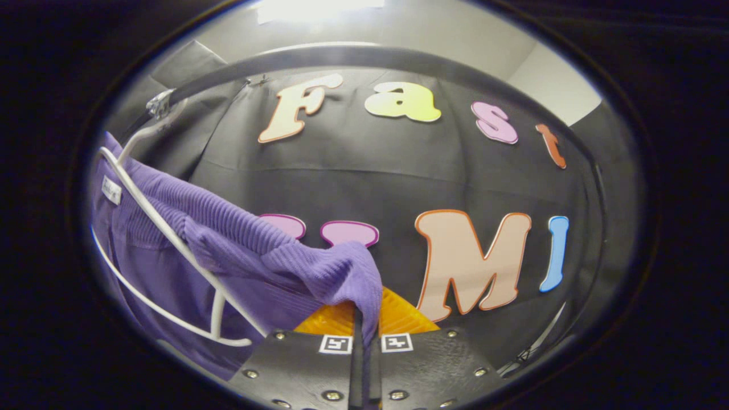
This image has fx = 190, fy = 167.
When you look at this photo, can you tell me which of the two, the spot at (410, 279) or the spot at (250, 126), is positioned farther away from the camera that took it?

spot at (250, 126)

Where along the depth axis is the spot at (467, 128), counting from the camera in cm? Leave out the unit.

46.1

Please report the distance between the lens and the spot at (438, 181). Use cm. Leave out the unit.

39.0

